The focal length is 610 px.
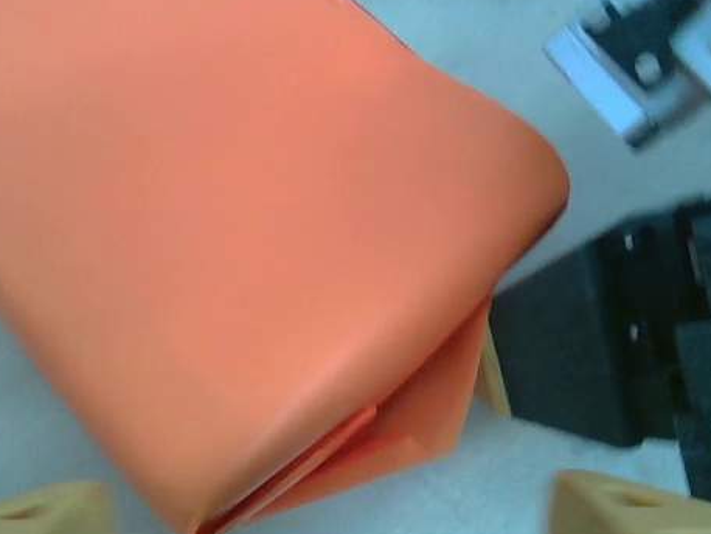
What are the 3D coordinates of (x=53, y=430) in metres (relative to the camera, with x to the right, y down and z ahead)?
(-0.096, 0.052, 0.186)

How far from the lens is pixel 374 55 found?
0.19 metres

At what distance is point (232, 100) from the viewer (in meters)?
0.17

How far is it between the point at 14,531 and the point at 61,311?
70mm

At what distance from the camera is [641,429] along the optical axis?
16.7cm

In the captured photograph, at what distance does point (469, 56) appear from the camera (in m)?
0.32

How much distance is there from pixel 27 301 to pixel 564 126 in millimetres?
269

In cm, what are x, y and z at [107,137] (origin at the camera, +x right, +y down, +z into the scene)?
(-6.5, -3.4, 15.6)

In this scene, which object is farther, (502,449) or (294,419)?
(502,449)

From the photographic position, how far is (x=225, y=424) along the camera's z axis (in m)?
0.13

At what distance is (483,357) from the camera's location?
0.19 metres

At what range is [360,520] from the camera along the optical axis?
19.8 centimetres

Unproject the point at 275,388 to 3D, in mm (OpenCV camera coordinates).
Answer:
(-18, 28, 137)

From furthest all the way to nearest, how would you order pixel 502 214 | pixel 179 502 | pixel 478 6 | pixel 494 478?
pixel 478 6 → pixel 494 478 → pixel 502 214 → pixel 179 502

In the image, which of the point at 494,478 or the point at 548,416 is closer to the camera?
the point at 548,416

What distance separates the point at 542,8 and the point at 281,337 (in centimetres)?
30.2

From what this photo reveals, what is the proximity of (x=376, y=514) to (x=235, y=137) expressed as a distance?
0.13 m

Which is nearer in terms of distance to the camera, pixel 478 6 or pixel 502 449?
pixel 502 449

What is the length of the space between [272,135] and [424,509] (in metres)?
0.13

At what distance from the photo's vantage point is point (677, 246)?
158mm

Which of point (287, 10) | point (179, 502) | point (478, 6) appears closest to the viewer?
point (179, 502)

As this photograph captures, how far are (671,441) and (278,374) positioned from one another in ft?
0.35

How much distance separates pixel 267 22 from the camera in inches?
7.46
